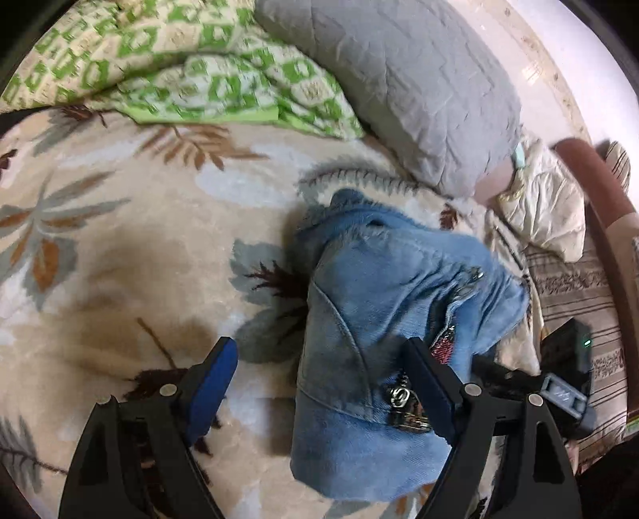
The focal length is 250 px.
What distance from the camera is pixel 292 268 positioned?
0.190 meters

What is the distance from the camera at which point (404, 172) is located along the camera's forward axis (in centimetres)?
34.1

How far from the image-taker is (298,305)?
17.9 centimetres

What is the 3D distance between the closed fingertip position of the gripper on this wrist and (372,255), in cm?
5.5

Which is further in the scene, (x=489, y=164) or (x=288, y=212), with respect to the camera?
(x=489, y=164)

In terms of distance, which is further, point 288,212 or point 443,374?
point 288,212

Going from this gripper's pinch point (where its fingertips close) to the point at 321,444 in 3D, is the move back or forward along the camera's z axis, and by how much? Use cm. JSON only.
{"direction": "back", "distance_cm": 3.0}

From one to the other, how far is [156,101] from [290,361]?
291mm

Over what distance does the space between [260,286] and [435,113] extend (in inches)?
12.63

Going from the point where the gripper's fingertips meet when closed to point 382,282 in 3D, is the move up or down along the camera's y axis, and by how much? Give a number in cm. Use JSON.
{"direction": "up", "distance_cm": 3.1}

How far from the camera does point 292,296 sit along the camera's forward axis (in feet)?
0.591

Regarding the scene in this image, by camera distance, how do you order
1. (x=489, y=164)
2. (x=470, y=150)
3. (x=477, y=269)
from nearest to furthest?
(x=477, y=269), (x=470, y=150), (x=489, y=164)

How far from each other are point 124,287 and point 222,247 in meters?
0.077

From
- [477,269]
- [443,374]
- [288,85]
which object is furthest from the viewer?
[288,85]

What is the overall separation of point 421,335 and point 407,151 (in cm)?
30.4

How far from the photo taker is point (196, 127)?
196 mm

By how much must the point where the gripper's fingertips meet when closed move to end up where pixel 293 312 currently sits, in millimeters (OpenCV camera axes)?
(-18, -7, 44)

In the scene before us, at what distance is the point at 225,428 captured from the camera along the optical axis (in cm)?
11.8

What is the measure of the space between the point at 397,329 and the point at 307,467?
88 mm

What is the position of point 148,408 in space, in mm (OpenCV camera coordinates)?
(-55, 43, 56)

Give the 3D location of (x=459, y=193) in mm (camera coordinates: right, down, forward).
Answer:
(234, -134, 344)

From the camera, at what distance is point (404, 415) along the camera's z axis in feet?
0.329

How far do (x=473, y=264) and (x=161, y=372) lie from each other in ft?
0.696

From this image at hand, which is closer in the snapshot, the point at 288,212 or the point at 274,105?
the point at 288,212

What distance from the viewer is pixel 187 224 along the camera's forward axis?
15.9 centimetres

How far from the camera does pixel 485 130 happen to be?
11.26 inches

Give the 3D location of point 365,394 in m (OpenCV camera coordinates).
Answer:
(0.022, 0.057, 0.105)
